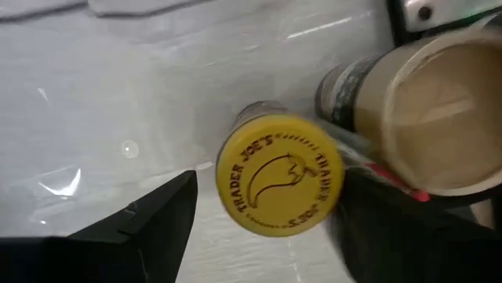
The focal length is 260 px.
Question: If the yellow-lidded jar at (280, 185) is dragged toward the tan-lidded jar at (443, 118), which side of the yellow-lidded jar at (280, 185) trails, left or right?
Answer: left

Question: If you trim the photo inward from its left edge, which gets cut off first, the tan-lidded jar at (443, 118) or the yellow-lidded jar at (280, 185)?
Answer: the yellow-lidded jar

